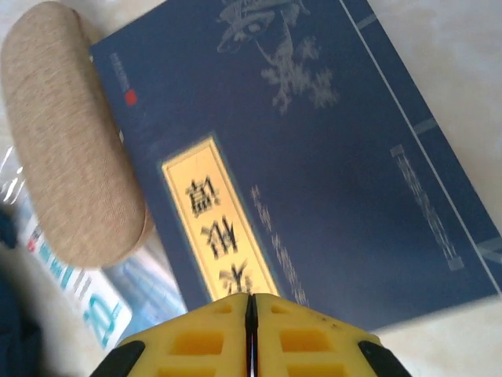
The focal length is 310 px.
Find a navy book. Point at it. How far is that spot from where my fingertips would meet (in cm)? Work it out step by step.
Where the fingertips would meet: at (253, 308), depth: about 9.3 cm
Navy book: at (302, 177), depth: about 13.5 cm
Forward = object depth - fingertip depth = 13.5 - 9.3 = 4.2 cm
Right of the fingertips: about 2.2 cm
Down from the fingertips: about -4.2 cm
Straight-line distance = sqrt(forward^2 + right^2 + down^2) = sqrt(4.2^2 + 2.2^2 + (-4.2)^2) = 6.3 cm
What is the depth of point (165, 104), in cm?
15.5
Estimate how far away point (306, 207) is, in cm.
13.4
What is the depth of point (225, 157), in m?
0.15
